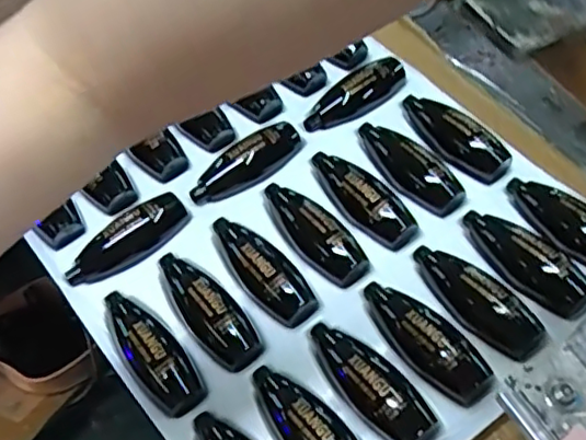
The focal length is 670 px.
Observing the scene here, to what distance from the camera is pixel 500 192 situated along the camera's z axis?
546mm

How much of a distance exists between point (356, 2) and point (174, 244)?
0.350 m

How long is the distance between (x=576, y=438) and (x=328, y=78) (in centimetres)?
38.6

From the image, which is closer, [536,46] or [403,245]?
[536,46]

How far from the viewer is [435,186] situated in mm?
587

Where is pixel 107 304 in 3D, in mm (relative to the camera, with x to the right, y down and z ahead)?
(-138, 63, 486)

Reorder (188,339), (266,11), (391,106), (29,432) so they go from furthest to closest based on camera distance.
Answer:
(29,432)
(391,106)
(188,339)
(266,11)

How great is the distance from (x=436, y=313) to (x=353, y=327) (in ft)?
0.200

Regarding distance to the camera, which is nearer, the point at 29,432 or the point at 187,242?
the point at 187,242

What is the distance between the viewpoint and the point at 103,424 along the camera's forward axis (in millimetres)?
1264

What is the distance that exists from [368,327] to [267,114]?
213mm

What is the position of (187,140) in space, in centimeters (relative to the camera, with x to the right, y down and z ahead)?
(-8.9, -6.7, 56.2)

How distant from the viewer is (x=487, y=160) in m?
0.596

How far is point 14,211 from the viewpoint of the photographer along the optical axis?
0.715 ft

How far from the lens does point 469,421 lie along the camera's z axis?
427 millimetres

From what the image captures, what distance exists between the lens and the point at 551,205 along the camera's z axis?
0.584m

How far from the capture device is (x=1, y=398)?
1.154 meters

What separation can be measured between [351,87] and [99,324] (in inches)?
11.33

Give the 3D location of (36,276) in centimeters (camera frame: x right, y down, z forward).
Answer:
(-50.5, 11.1, 127.7)

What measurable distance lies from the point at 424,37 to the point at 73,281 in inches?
15.79

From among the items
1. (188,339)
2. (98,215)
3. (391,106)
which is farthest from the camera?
(391,106)

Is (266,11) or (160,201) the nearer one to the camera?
(266,11)

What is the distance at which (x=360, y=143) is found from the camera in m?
0.567
